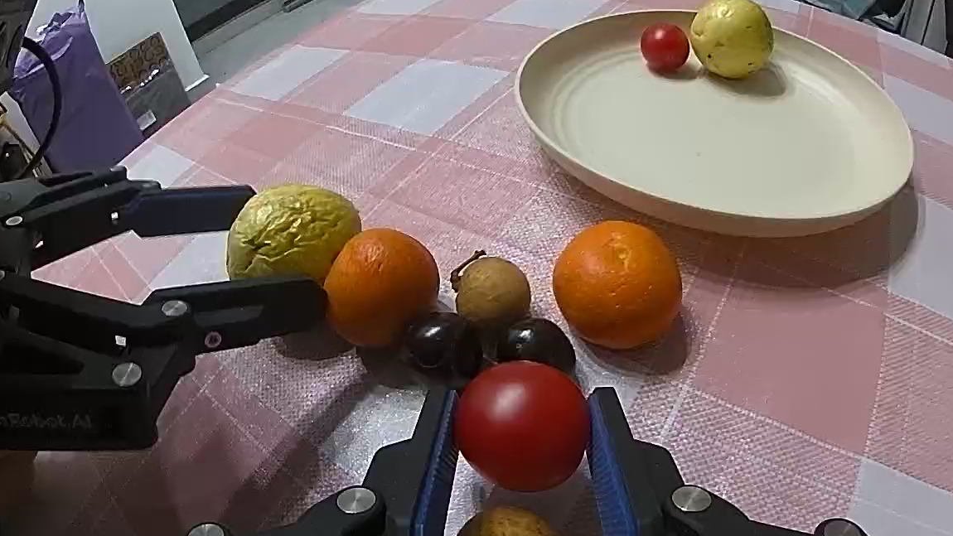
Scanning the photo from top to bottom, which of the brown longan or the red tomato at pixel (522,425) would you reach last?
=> The red tomato
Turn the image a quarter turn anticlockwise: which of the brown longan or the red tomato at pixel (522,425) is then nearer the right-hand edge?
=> The red tomato
